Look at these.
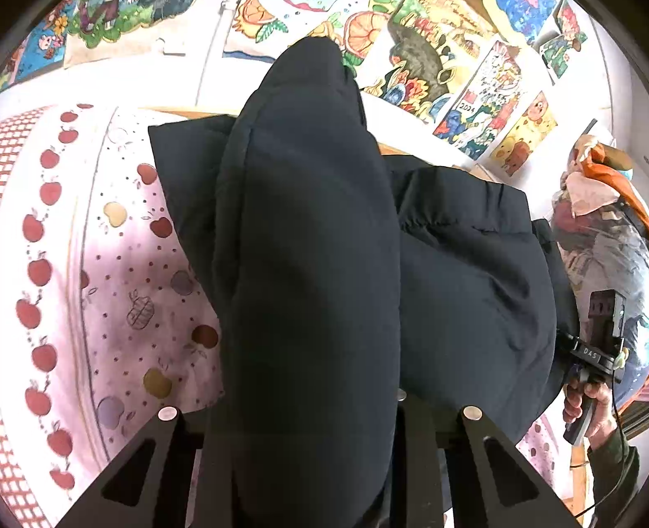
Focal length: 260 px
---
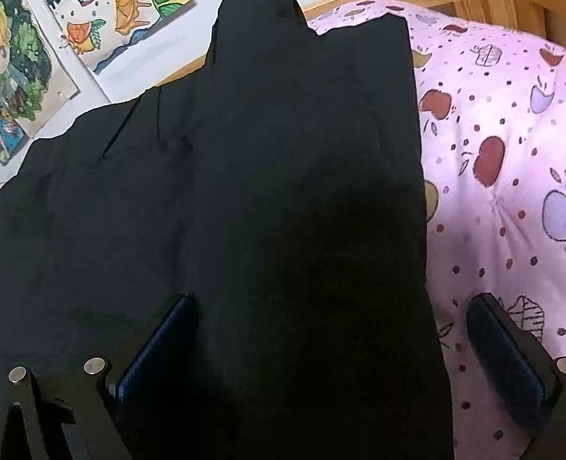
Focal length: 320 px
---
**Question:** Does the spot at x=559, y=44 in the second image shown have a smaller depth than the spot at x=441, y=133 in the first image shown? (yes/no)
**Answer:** Yes.

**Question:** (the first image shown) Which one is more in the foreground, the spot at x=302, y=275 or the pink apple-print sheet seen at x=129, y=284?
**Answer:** The spot at x=302, y=275.

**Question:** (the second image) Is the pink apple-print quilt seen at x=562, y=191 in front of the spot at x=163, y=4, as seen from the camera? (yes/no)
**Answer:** Yes.

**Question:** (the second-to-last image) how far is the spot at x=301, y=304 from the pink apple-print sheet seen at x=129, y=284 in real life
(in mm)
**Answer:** 129 millimetres.

